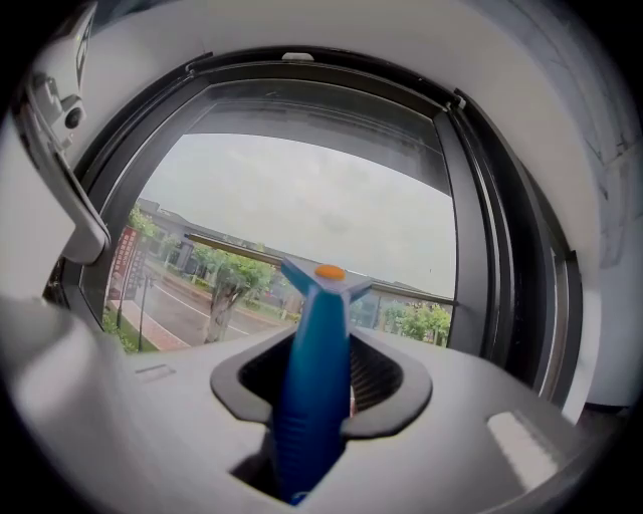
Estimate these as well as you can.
> Estimate the distance from the camera to the spot at pixel (379, 368).
The camera is 6.2 cm from the spot at pixel (379, 368).
> Is the camera more than 3 cm away from the spot at pixel (294, 357)? Write 1 for yes and 0 for no.
1
> Tell me how far into the scene the spot at pixel (320, 302) sits, measured from the camera.
Depth: 8.3 cm.
> Please determine how far apart the spot at pixel (260, 347) and the spot at pixel (320, 302) are.
That's roughly 3.9 cm.
> What's the camera depth reading for the spot at pixel (265, 340)?
I'd estimate 7.2 cm.
> Report the depth value at the spot at pixel (380, 362).
6.2 cm from the camera.
> distance camera the spot at pixel (380, 368)
Close to 6.1 cm.
